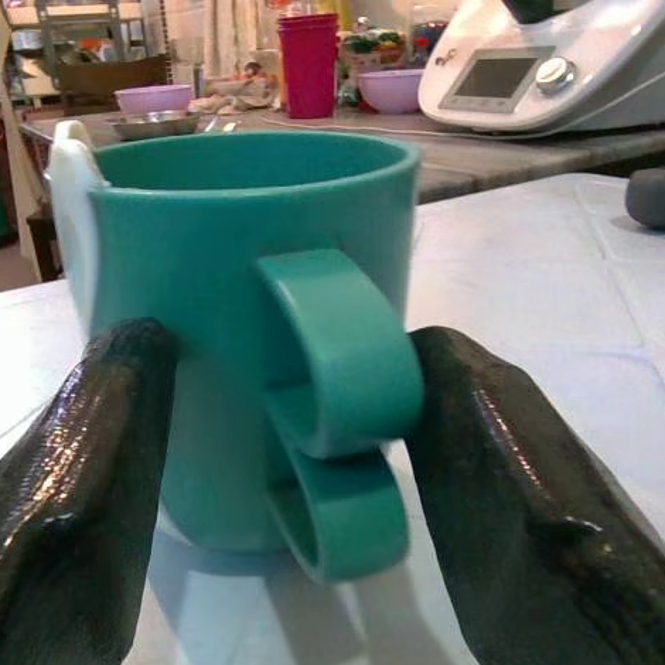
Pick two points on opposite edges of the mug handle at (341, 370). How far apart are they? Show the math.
Real size ≈ 5.1 cm
Endpoints: (335, 251), (353, 578)
Apparent size = √((353 − 335)² + (578 − 251)²) = 327 px
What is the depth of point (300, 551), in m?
0.10
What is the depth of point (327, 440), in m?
0.08
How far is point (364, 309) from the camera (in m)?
0.08
